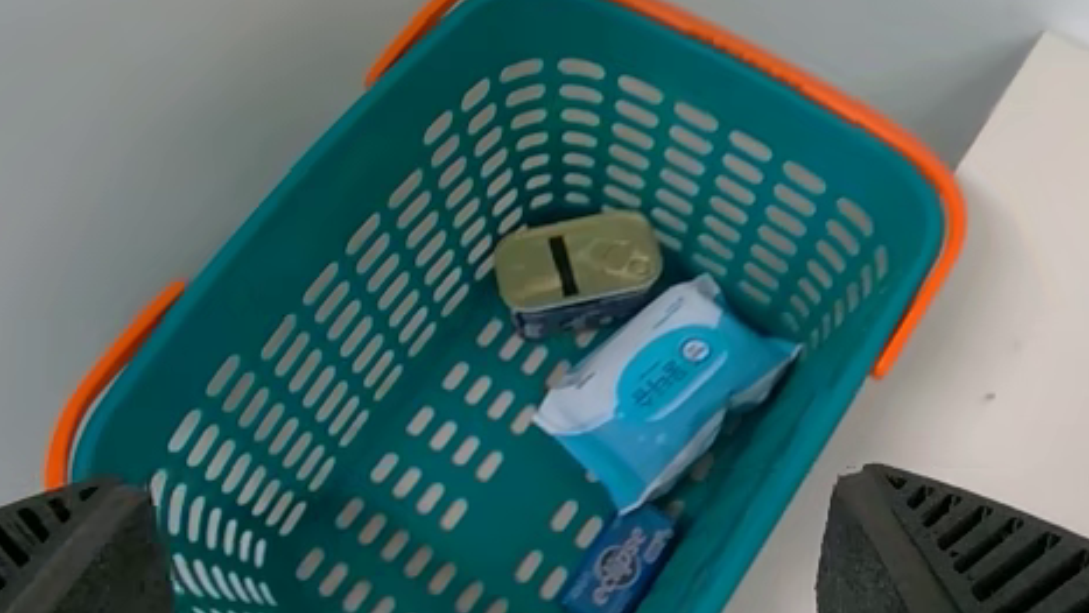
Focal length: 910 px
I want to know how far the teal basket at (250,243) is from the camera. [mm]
Looks like 401mm.
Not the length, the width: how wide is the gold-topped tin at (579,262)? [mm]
About 67mm across.
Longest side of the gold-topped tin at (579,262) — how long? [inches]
Maybe 4.0in.
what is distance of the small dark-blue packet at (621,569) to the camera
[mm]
The small dark-blue packet at (621,569) sits about 519mm away.
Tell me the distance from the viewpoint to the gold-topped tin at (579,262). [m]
Approximately 0.562m.
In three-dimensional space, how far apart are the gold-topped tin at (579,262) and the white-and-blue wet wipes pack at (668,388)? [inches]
About 3.9in.
